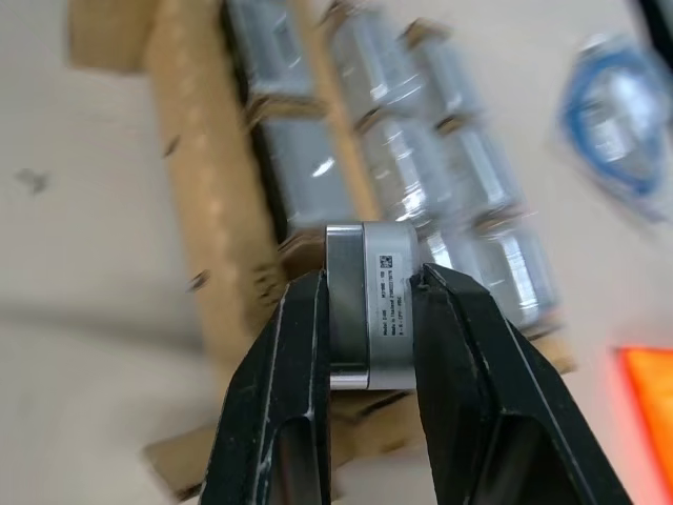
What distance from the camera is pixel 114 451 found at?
0.12m

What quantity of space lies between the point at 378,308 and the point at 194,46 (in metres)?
0.10

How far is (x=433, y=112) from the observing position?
0.19m

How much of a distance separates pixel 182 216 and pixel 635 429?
0.30 meters

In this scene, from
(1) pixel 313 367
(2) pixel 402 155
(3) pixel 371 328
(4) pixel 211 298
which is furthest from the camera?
(2) pixel 402 155

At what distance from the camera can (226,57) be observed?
5.56 inches

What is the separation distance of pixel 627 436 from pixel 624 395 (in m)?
0.03

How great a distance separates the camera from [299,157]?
5.21 inches

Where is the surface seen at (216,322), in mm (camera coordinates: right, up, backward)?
(-33, -21, -121)

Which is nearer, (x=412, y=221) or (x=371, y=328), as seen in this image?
(x=371, y=328)

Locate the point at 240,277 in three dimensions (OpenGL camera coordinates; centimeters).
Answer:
(-2.5, -0.7, -11.7)

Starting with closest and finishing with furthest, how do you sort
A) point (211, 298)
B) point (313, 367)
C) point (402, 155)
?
point (313, 367)
point (211, 298)
point (402, 155)

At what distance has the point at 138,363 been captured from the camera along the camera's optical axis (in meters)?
0.13

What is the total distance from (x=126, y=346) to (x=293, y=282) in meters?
0.07

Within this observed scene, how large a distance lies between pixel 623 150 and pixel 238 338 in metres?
0.37

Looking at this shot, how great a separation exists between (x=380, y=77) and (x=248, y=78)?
0.06 meters

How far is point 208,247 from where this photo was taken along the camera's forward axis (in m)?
0.12

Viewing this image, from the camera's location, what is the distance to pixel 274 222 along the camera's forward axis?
0.420ft

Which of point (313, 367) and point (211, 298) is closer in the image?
point (313, 367)

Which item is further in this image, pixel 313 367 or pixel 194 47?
pixel 194 47

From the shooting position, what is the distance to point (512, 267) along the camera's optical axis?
170mm

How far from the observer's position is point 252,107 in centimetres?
13.4

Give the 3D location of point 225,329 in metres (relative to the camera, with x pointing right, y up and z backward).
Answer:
(-0.029, -0.022, -0.116)
